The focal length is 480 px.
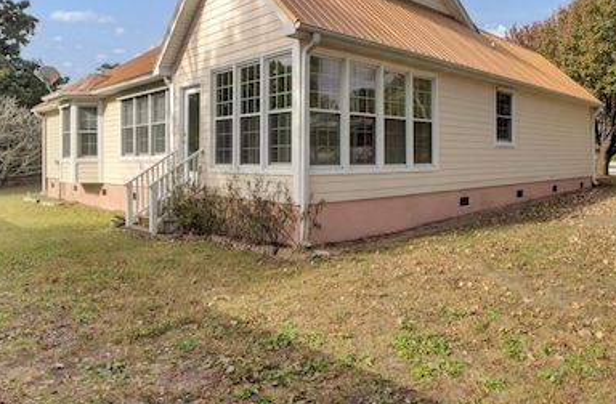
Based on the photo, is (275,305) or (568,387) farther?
(275,305)

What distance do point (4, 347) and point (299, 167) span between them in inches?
175

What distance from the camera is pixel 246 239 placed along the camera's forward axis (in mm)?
9059

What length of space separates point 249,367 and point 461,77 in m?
8.49

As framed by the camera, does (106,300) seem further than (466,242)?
No

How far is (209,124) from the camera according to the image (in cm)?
1039

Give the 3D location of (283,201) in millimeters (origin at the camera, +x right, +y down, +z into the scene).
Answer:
(-377, -39, 8455)

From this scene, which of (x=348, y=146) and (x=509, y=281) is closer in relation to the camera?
(x=509, y=281)

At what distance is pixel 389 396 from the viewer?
3.47 m

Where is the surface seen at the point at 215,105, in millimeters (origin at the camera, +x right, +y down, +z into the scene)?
(-1852, -2040, 10260)

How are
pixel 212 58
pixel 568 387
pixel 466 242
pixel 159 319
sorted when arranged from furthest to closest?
1. pixel 212 58
2. pixel 466 242
3. pixel 159 319
4. pixel 568 387

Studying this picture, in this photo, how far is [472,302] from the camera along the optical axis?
5208mm

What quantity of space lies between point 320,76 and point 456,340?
5.36m

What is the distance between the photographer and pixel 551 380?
11.4 ft

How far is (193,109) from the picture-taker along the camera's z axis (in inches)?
444

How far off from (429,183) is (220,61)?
4973mm

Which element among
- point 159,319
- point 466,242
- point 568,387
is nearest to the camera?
point 568,387

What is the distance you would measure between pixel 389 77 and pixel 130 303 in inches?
233

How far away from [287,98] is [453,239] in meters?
3.80

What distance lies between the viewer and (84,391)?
3.93 meters

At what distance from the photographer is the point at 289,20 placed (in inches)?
297

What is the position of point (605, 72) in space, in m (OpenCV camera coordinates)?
(12.62, -5.44, 18.51)

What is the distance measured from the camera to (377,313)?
5075 millimetres
